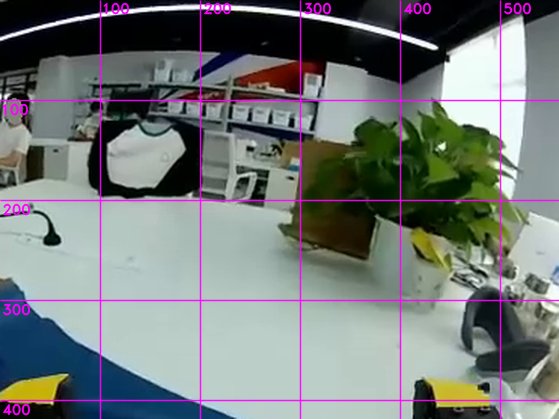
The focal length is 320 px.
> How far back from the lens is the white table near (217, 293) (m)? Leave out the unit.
0.45
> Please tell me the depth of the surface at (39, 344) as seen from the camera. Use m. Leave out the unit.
0.24
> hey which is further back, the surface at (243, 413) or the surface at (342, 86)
surface at (342, 86)
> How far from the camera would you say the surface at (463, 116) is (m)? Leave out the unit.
3.11
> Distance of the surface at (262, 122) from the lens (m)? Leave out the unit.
4.95
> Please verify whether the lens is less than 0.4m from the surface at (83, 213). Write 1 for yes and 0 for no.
0
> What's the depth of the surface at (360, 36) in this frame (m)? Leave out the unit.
4.06
